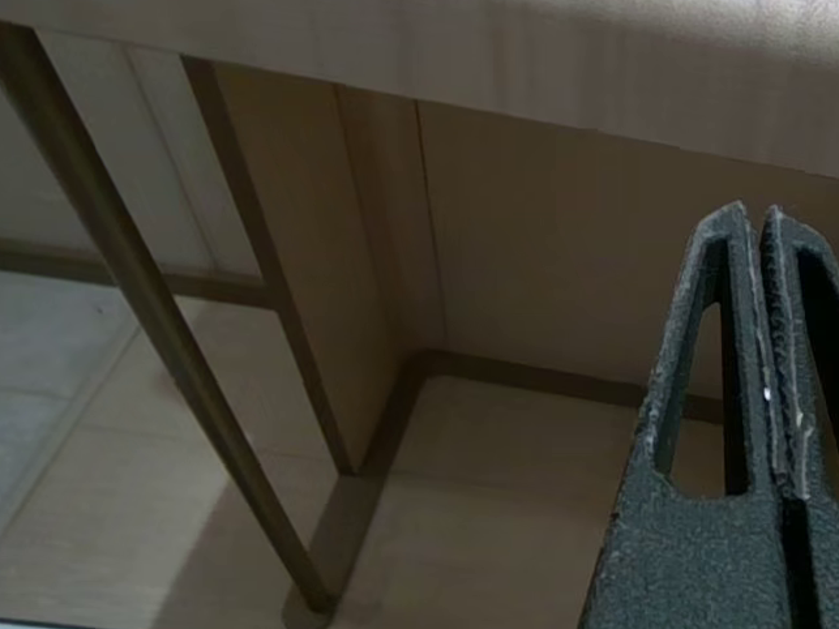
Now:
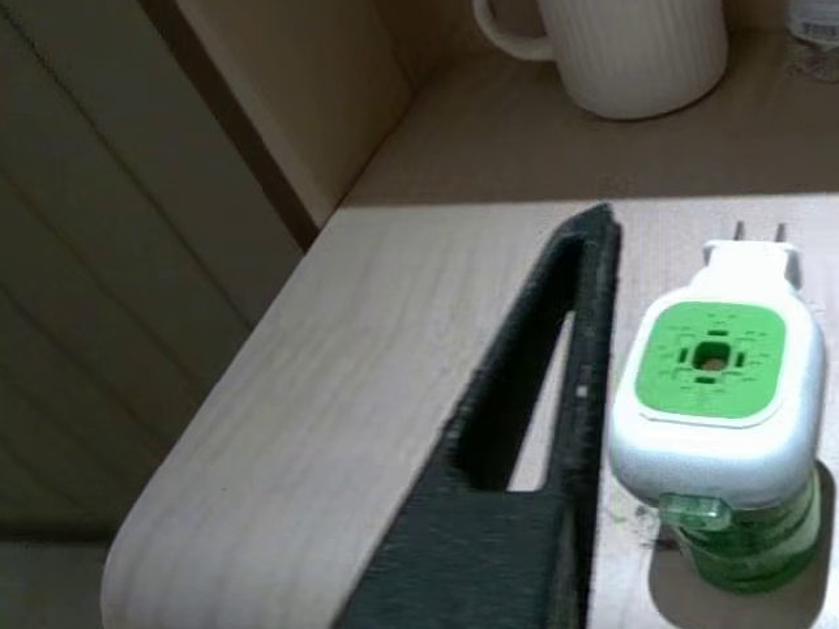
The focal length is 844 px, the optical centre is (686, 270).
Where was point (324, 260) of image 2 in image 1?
out of view
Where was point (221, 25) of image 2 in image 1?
out of view
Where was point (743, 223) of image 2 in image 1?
out of view
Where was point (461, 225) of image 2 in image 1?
out of view
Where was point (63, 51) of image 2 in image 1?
out of view
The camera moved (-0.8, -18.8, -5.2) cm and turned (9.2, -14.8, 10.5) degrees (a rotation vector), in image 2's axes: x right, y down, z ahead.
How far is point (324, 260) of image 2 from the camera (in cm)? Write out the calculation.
In image 1: out of view, so can't triangulate
Depth ≈ 40.1 cm
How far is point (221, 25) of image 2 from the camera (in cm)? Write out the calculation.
In image 1: out of view, so can't triangulate
Depth ≈ 35.2 cm
